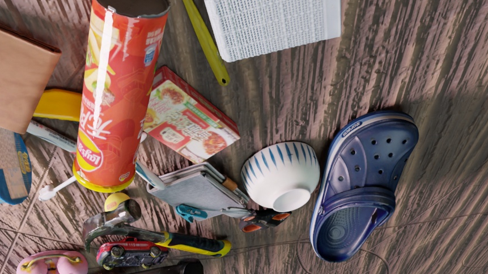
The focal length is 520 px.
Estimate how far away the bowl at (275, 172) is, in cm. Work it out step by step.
Endpoints: (240, 176), (320, 176)
Real size ≈ 11.7 cm
Apparent size = 320 − 240 = 80 px
Distance = focal length × real size ÷ apparent size = 520 × 11.7 ÷ 80 = 76.0 cm
